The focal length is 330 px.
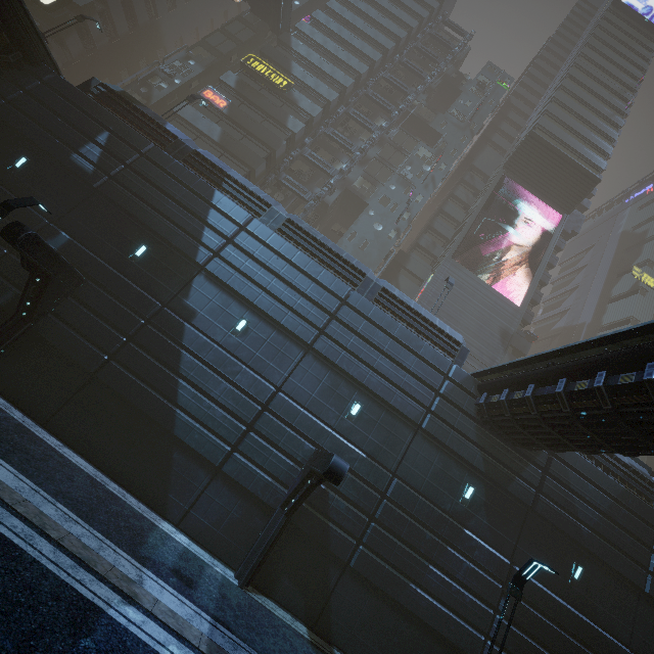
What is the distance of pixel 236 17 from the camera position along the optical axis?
35656 mm

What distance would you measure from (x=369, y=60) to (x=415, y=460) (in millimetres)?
41767

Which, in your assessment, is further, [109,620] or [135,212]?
[135,212]

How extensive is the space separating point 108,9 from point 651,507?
60.5 metres

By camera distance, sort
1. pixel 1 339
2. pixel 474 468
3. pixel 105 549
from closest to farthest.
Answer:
pixel 105 549
pixel 1 339
pixel 474 468

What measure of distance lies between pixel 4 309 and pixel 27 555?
34.4 ft

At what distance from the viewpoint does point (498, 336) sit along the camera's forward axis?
30.0 meters

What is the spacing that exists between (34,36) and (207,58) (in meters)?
22.9

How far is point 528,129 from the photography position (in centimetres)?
3938

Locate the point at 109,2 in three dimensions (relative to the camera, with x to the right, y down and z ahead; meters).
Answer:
(-22.79, -34.04, 34.31)

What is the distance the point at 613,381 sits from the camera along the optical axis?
936cm

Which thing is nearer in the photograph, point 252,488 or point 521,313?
point 252,488

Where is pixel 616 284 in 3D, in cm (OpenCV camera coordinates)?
(4695, -687, 5300)

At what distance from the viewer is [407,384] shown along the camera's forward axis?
48.7 feet

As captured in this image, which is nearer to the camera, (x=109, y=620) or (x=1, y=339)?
(x=109, y=620)

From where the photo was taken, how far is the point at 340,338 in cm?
1487

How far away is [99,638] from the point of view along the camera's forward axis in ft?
18.1

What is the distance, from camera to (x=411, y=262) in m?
34.3

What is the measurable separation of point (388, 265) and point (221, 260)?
22.0 meters

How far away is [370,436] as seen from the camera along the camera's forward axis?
14000mm

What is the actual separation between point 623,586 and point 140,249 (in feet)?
84.4

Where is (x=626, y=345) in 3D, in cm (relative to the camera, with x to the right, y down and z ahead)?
(891, 56, 971)

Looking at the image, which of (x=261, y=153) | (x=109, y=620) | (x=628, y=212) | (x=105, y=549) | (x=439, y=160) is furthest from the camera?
(x=628, y=212)
